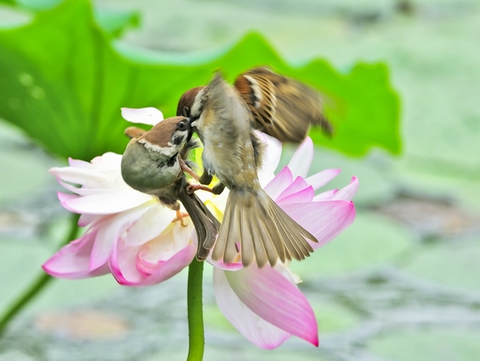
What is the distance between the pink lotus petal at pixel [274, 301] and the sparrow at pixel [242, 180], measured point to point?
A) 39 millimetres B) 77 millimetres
B
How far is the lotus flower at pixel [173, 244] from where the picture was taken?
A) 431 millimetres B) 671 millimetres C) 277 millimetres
B
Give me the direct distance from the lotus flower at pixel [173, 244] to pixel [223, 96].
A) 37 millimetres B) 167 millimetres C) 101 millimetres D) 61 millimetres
C
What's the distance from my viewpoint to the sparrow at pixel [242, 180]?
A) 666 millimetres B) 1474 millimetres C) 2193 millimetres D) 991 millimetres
A
